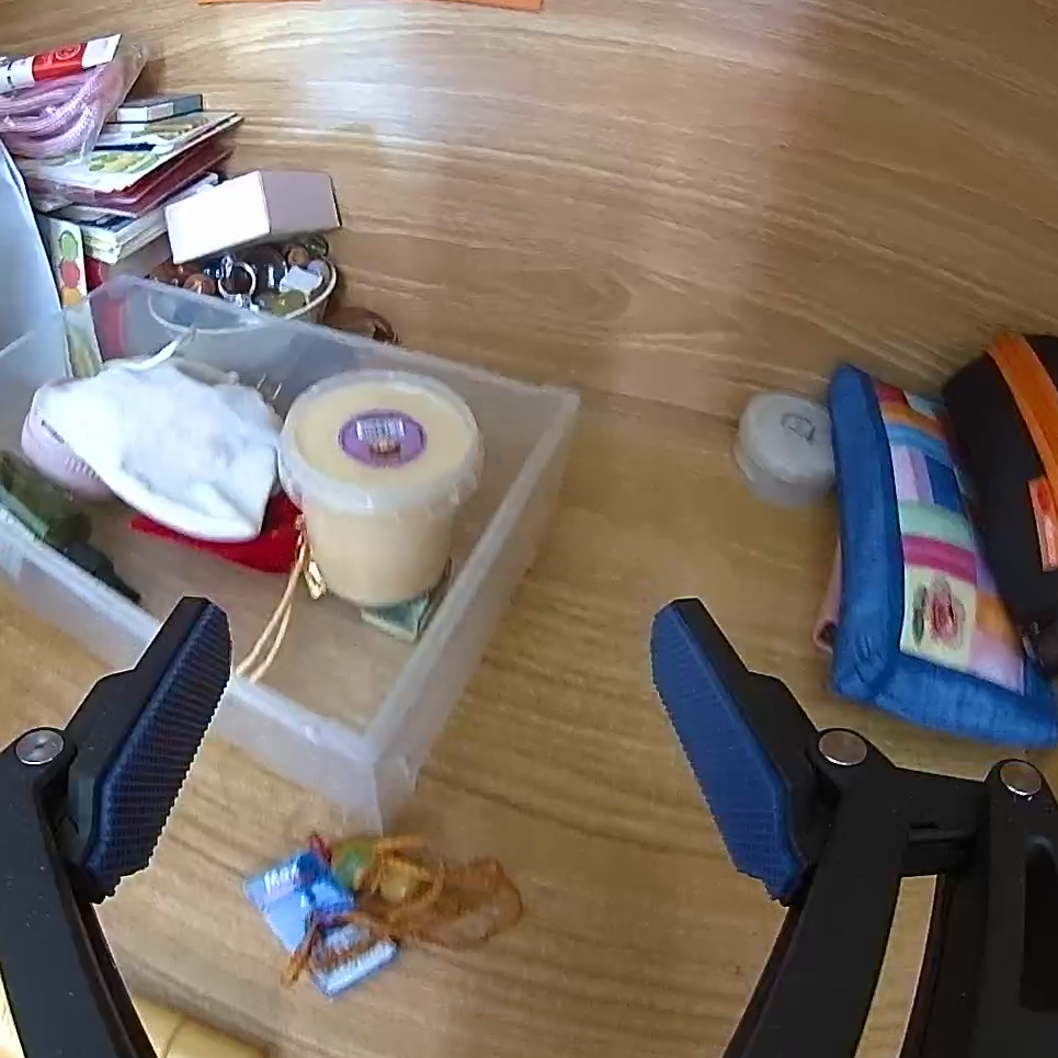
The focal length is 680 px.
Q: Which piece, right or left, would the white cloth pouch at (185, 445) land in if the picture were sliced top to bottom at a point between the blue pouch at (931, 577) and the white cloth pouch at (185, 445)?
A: left
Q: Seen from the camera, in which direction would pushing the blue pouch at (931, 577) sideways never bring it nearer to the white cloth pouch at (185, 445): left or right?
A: right
